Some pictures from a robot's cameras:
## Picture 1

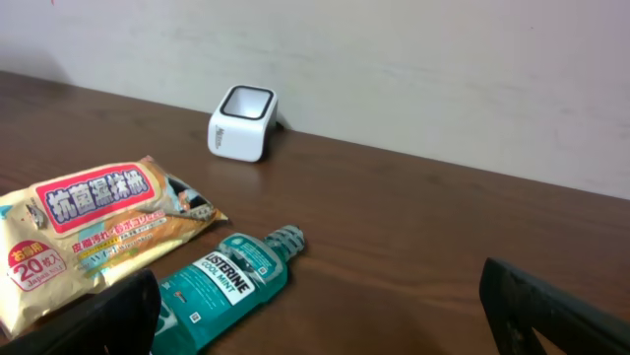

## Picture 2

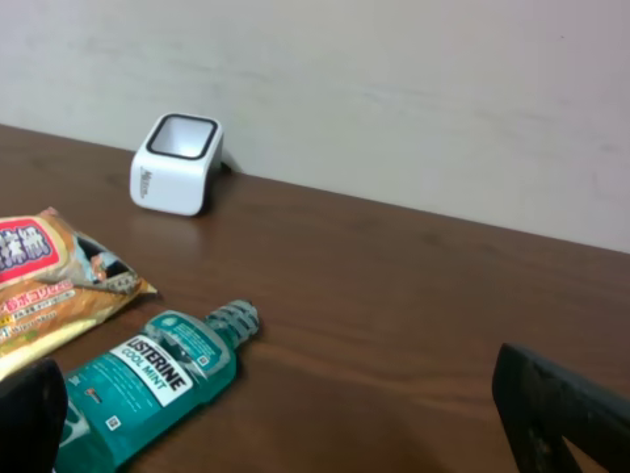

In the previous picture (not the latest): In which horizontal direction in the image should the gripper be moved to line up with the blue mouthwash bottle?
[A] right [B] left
[B]

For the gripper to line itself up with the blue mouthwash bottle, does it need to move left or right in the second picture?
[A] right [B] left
[B]

